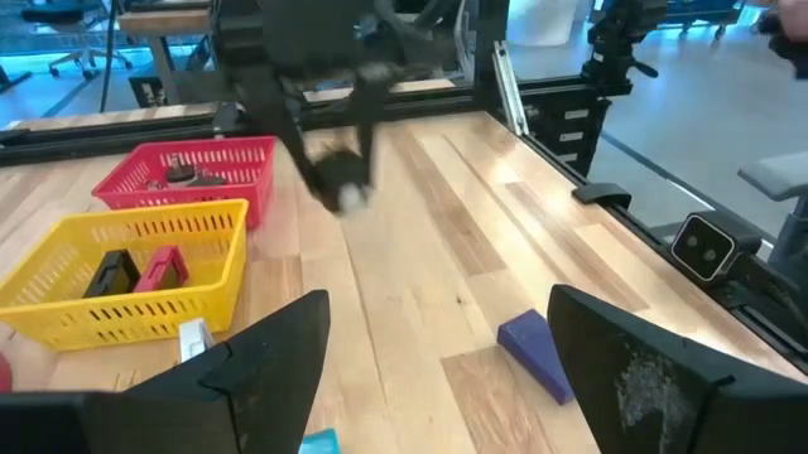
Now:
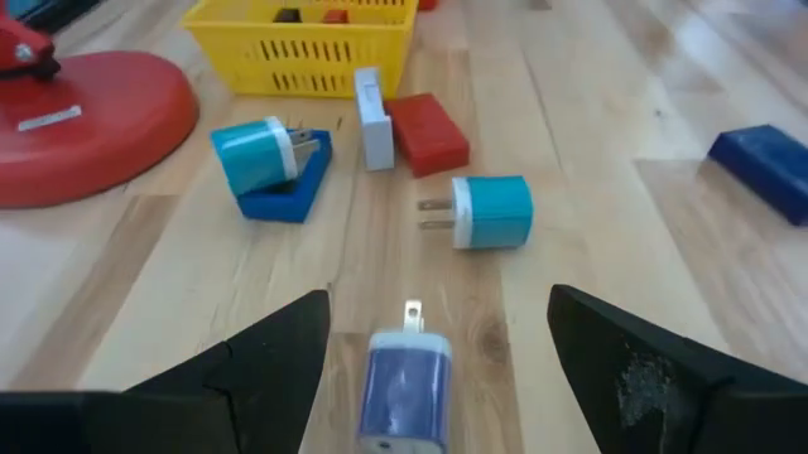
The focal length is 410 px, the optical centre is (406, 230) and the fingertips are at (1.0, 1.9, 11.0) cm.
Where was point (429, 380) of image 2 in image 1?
out of view
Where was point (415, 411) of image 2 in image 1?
out of view
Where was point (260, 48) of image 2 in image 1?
[81, 316]
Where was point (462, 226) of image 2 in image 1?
out of view
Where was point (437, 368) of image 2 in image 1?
out of view
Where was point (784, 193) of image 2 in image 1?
[547, 380]
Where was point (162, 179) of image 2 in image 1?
out of view
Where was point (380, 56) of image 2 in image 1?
[206, 306]
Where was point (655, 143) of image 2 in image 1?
[458, 334]
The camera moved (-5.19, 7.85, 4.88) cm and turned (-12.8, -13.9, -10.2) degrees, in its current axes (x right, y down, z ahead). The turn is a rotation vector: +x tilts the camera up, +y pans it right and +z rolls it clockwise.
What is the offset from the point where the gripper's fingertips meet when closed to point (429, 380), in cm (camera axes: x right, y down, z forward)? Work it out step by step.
Same point in image 1: out of view, so can't triangulate
Depth ≈ 13.2 cm
Right of the camera = (x - centre x) × depth / focal length = (429 - 406) × 13.2 / 410 = 0.7 cm
Down from the camera = (y - centre y) × depth / focal length = (380 - 230) × 13.2 / 410 = 4.8 cm
From the fingertips = (right, down, depth) - fingertips = (0.7, 4.8, 13.2) - (1.0, 1.9, 11.0) = (-0.3, 2.9, 2.2) cm
Between the fingers? no
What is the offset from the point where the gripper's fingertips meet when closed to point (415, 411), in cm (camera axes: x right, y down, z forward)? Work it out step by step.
Same point in image 1: out of view, so can't triangulate
Depth ≈ 12.5 cm
Right of the camera = (x - centre x) × depth / focal length = (415 - 406) × 12.5 / 410 = 0.3 cm
Down from the camera = (y - centre y) × depth / focal length = (411 - 230) × 12.5 / 410 = 5.5 cm
From the fingertips = (right, down, depth) - fingertips = (0.3, 5.5, 12.5) - (1.0, 1.9, 11.0) = (-0.7, 3.6, 1.5) cm
Between the fingers? no
